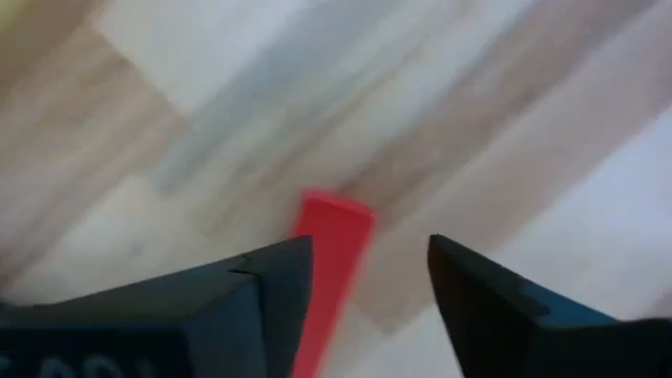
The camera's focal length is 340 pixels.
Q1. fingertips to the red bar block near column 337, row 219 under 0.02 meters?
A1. no

